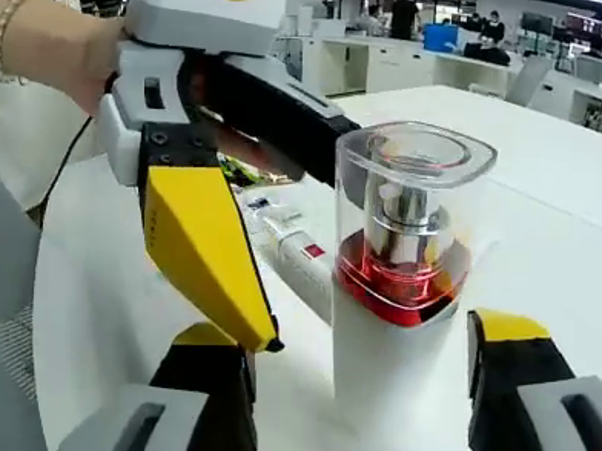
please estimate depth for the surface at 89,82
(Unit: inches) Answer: ~5.9 in
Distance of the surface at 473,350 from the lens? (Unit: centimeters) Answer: ~8.6 cm
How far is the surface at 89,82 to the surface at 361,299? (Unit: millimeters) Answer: ~186 mm
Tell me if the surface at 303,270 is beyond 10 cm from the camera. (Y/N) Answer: Y
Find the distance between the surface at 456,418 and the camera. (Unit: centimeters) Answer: ~16.0 cm
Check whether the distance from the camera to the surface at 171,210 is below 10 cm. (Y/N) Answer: Y
